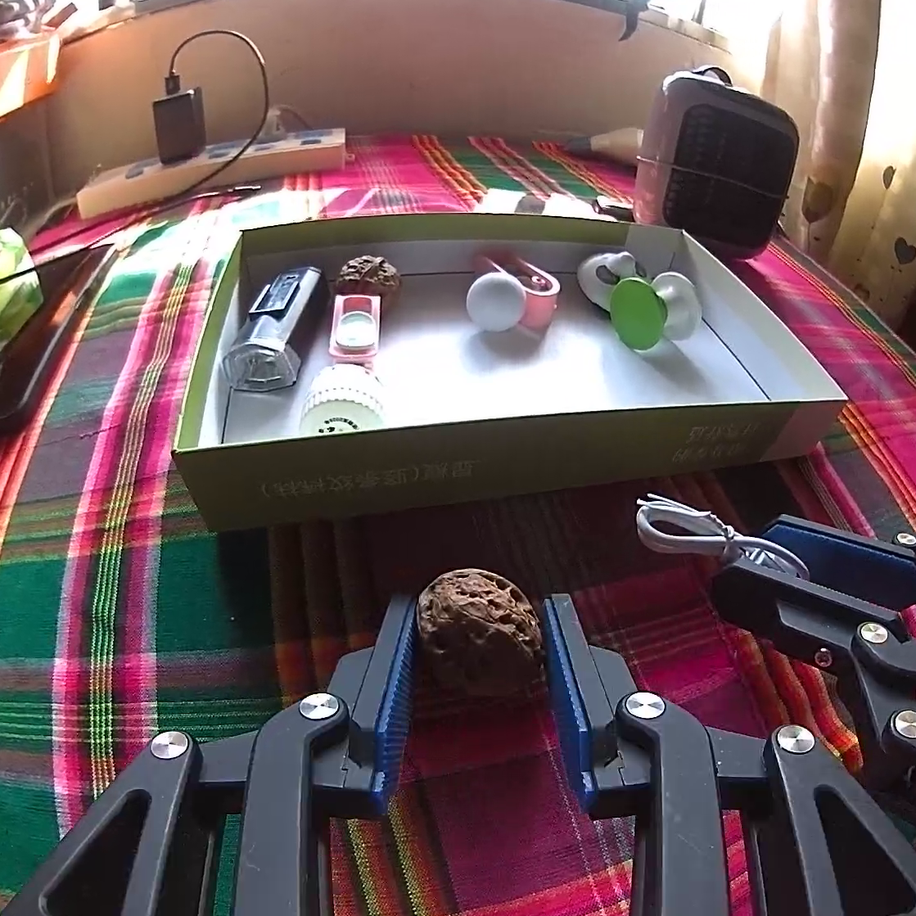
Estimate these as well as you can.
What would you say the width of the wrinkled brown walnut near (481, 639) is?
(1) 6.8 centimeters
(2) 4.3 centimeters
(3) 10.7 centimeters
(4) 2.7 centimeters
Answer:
(4) 2.7 centimeters
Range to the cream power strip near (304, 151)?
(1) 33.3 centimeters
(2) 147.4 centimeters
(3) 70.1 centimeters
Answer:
(1) 33.3 centimeters
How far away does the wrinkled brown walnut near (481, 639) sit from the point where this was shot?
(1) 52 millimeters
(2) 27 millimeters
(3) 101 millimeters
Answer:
(3) 101 millimeters
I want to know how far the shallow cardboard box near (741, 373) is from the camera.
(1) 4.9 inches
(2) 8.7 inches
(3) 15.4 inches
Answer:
(2) 8.7 inches
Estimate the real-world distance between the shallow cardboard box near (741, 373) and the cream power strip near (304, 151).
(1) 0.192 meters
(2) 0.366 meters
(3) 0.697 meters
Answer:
(2) 0.366 meters
